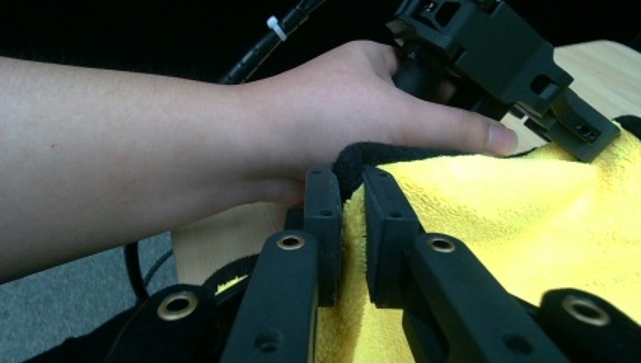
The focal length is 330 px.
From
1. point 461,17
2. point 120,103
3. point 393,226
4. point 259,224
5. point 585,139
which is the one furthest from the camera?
point 259,224

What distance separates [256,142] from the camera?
0.16 meters

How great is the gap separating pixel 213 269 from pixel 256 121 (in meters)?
0.11

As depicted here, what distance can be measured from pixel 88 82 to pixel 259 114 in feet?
0.26

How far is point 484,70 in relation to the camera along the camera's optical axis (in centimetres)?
13.5

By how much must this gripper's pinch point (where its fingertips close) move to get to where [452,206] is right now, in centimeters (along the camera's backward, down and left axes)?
(-2.9, 0.4, -4.9)

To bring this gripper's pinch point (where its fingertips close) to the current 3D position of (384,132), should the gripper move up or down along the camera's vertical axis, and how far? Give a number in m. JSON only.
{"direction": "up", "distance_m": 0.029}

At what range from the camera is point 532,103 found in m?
0.14

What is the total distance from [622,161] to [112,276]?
3.494 feet

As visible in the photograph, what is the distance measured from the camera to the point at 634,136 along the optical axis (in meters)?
0.19

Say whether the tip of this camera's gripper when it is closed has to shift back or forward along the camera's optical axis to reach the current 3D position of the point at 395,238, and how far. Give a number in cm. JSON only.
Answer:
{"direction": "back", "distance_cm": 3.8}

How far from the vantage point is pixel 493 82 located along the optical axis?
0.14m

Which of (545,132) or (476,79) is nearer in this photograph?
(476,79)

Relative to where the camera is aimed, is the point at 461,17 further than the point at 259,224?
No

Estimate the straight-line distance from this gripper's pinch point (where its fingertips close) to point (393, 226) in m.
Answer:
0.04

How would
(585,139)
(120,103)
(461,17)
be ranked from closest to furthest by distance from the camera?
(461,17) < (120,103) < (585,139)

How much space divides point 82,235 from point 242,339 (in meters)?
0.15

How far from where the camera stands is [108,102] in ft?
0.48

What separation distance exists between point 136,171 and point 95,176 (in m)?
0.02

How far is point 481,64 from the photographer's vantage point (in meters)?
0.13

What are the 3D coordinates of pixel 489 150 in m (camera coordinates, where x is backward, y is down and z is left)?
(-0.168, -0.016, -0.087)

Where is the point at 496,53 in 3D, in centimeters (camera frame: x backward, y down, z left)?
(-13.1, -5.1, -7.1)

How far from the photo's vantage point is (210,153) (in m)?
0.16

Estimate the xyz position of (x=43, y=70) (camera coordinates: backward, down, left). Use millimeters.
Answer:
(-148, -50, 126)

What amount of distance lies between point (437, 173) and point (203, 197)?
0.378 feet

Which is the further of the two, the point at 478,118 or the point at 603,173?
the point at 603,173

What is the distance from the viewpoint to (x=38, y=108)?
0.14 meters
